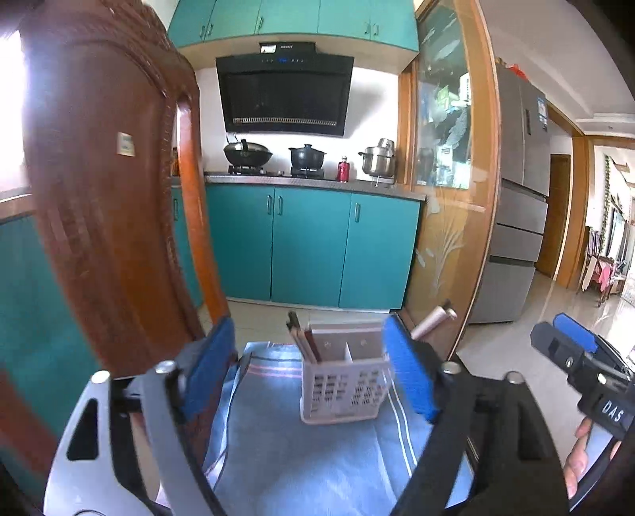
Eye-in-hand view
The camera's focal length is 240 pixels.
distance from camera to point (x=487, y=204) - 0.715 m.
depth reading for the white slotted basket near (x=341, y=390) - 0.294 m.
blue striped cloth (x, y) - (x=317, y=456)
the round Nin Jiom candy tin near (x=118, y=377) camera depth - Round Nin Jiom candy tin not found.
